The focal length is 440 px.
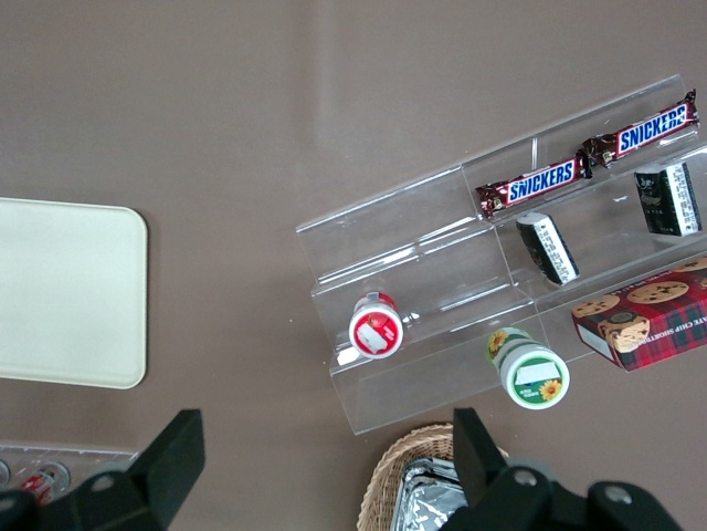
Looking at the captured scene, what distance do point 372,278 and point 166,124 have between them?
1.090 ft

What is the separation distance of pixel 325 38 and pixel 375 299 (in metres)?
0.335

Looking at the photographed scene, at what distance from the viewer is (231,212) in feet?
1.902

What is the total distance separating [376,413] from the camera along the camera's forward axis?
0.500m

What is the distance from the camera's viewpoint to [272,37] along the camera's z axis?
545mm

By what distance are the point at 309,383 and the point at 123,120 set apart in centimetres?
42.6

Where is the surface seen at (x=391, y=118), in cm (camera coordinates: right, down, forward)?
(3.9, -18.1, 55.3)

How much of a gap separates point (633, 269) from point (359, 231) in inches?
13.10

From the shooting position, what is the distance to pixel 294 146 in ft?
1.848

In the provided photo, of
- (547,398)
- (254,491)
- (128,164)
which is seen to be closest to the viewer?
(547,398)

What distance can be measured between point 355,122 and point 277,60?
122 mm

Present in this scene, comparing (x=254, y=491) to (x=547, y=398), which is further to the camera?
(x=254, y=491)

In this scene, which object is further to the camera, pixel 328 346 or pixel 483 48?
pixel 328 346

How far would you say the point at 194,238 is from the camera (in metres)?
0.588

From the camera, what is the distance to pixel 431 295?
582mm

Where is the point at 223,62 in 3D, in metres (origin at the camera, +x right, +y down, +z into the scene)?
(-0.171, -0.250, 0.552)

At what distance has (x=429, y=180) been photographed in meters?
0.558

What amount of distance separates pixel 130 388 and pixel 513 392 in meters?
0.531

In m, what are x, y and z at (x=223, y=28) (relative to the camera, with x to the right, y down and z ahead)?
(-0.169, -0.290, 0.546)

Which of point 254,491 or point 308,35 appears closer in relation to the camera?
point 308,35

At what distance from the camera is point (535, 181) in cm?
48.0

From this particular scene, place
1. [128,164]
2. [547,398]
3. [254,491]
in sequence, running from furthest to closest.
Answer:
[254,491] > [128,164] > [547,398]

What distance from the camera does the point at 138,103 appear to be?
22.32 inches
